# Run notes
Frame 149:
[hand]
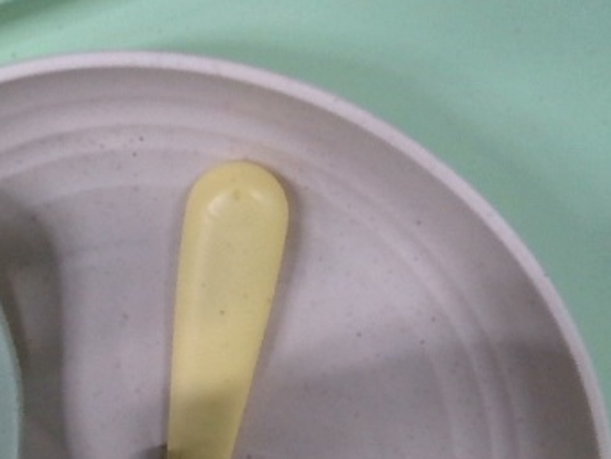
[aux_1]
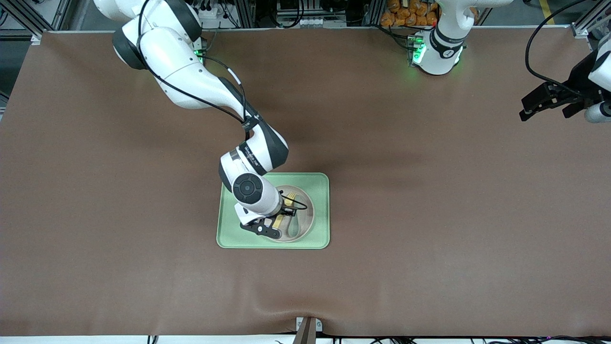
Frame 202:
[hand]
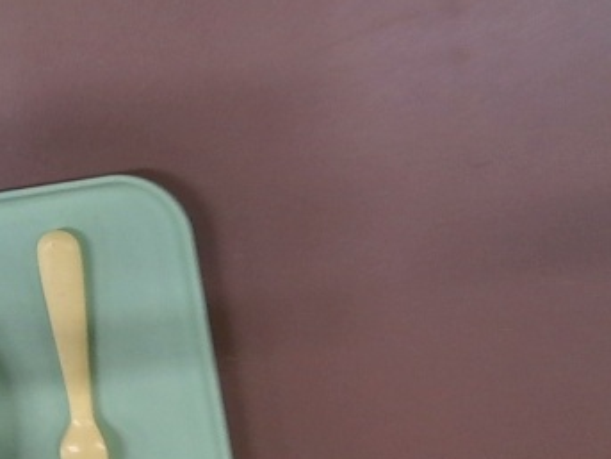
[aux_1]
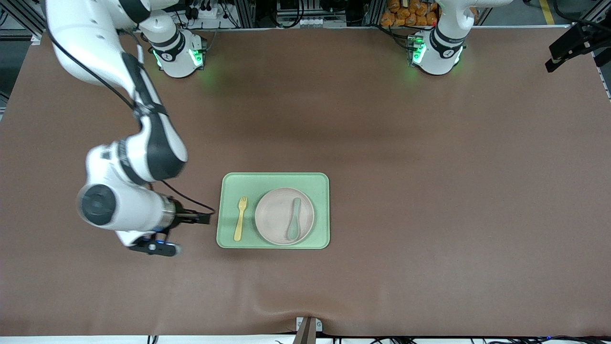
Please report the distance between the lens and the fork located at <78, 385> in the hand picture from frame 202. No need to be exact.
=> 14 in or so.
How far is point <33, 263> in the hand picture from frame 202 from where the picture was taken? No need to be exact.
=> It's about 13 in away.
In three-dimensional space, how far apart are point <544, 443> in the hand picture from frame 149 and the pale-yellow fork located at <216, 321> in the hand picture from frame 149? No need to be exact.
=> Somewhere around 3 in.
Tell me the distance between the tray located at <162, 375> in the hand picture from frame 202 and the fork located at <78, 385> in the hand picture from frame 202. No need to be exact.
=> Roughly 2 in in a straight line.
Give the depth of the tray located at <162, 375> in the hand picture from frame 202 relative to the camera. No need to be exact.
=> Maybe 14 in.
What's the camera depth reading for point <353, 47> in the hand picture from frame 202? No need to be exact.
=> About 13 in from the camera.
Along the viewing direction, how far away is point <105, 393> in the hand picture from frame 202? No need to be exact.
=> 14 in.
